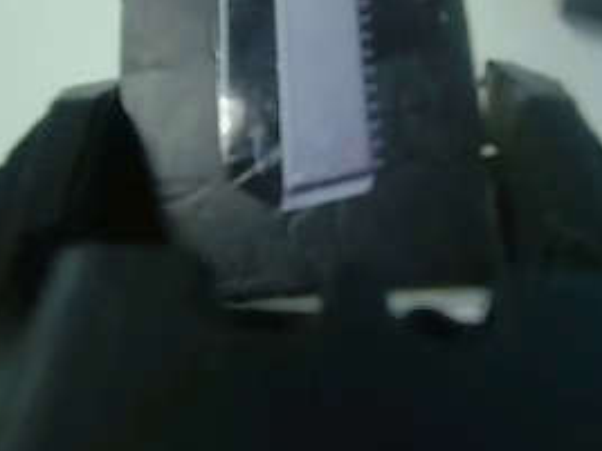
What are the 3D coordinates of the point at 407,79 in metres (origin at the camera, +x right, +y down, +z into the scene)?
(0.016, -0.022, 0.097)

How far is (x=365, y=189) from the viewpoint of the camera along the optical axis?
0.095 m

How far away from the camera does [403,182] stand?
0.310ft

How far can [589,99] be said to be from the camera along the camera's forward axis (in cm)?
21.3

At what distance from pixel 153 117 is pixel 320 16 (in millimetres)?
30

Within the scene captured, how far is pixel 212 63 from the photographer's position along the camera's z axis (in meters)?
0.101

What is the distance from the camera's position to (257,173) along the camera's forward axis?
97 millimetres

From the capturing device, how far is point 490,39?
228 mm

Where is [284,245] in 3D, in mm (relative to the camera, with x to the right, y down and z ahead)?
(-2, 3, 95)

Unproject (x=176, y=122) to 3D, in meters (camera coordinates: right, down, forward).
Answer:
(-0.019, -0.016, 0.101)

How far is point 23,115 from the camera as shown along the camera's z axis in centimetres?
28.3

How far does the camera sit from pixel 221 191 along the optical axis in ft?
0.320

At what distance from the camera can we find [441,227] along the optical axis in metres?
0.093

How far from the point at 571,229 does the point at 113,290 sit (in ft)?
0.169
